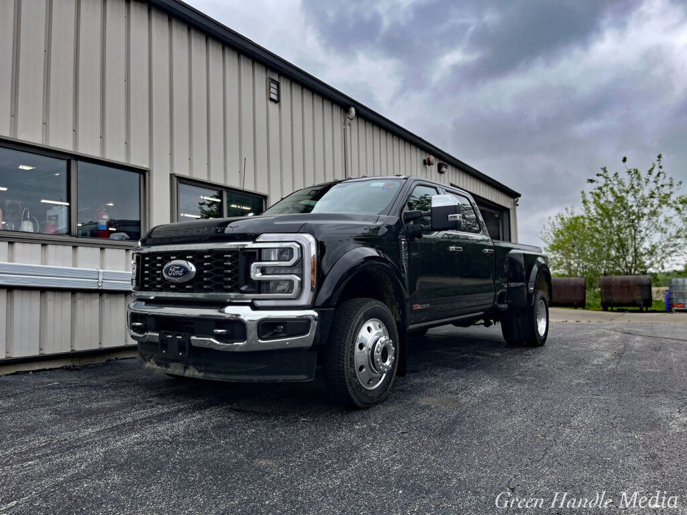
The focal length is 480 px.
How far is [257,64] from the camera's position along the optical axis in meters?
8.06

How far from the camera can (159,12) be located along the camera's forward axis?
6.55 m

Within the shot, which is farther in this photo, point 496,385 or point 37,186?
point 37,186

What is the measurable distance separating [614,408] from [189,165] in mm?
5925

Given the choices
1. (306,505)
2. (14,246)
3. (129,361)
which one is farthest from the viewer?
(129,361)

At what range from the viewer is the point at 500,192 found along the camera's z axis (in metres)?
19.5

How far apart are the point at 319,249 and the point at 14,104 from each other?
4.10m

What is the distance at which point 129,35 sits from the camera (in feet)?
20.4

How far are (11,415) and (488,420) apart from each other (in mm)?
3489

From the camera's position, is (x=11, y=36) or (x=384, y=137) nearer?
(x=11, y=36)

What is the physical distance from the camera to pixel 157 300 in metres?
3.73

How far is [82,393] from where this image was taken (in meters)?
4.28

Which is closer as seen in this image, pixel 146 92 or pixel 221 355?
pixel 221 355

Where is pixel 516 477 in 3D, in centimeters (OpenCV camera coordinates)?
(87, 111, 242)

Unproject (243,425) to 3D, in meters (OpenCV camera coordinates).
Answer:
(-0.68, 1.14, 3.28)

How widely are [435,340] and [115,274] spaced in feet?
15.5

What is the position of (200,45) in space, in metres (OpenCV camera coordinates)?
(-2.10, -3.13, 7.11)

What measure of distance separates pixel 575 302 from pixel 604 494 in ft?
49.4

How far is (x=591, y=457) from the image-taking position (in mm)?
2678

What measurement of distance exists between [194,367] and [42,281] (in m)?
2.90

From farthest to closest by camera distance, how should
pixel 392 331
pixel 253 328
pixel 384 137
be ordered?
pixel 384 137 > pixel 392 331 > pixel 253 328

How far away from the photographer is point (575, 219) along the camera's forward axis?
23375 millimetres

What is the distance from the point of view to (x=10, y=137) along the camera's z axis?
5090 millimetres
